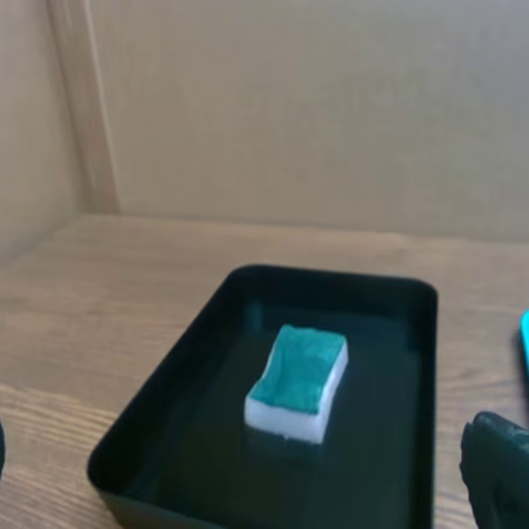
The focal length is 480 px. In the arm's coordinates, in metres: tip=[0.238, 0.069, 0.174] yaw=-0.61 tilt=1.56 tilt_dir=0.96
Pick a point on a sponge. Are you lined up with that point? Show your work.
Sponge: pixel (297, 381)
Going straight down, the gripper lands: below the image
Offset right in the image: about 0.034 m
Offset up in the image: about 0.192 m
Image right, in the arm's axes = (cos(yaw), sin(yaw)) = (cos(-0.61), sin(-0.61)) = (0.820, -0.573)
Image up, in the arm's axes = (-sin(yaw), cos(yaw)) = (0.573, 0.820)
Move = offset right * image right + offset up * image up = 0.034 * (0.820, -0.573) + 0.192 * (0.573, 0.820) = (0.138, 0.138) m
Target = tip + move = (0.238, 0.069) + (0.138, 0.138) = (0.376, 0.207) m
Distance to move = sqrt(0.138^2 + 0.138^2) = 0.195 m
Lined up (within 0.02 m)? 0.195 >= 0.02, so no
